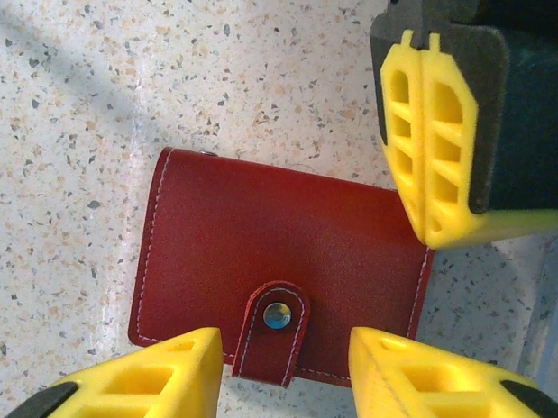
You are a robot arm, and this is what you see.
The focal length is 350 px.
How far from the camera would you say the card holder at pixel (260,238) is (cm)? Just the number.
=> 12
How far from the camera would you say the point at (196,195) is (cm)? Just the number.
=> 12
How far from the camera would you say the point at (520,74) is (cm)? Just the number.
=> 6
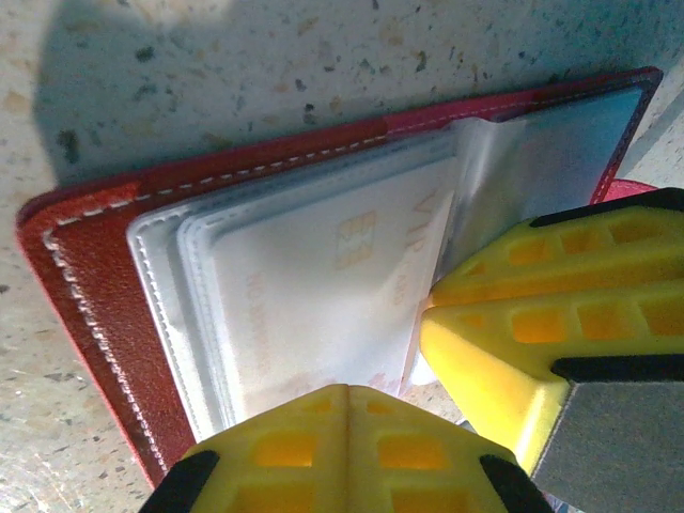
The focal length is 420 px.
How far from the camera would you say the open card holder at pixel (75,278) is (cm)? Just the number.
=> 6
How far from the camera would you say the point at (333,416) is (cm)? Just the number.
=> 8
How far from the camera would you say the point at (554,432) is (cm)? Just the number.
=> 8
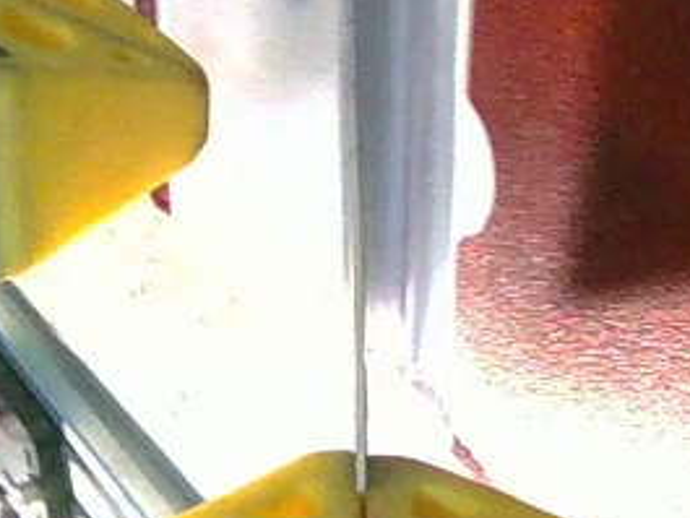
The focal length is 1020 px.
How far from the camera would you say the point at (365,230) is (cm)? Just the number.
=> 17
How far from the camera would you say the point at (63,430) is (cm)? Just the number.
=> 40
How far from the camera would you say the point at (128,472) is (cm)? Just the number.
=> 35
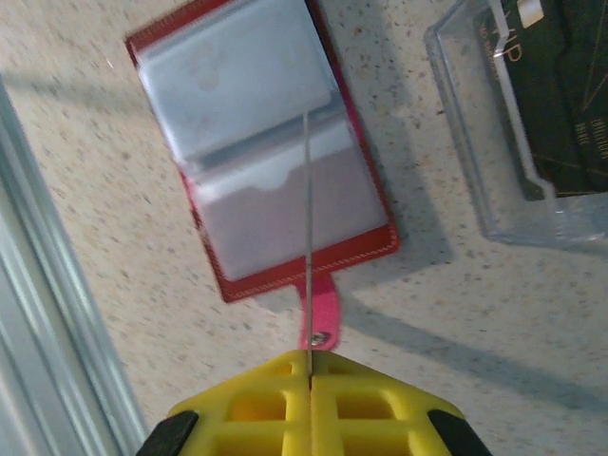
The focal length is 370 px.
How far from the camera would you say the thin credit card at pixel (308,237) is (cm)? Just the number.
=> 19
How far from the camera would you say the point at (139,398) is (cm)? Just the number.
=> 25
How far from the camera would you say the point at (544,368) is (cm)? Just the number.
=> 19
